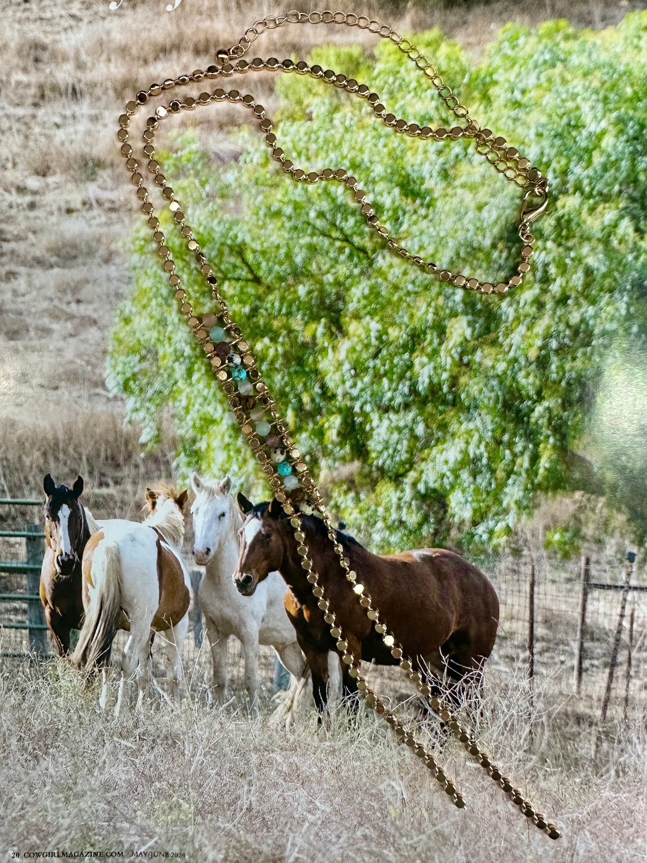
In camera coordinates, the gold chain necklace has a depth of 35.9 centimetres.
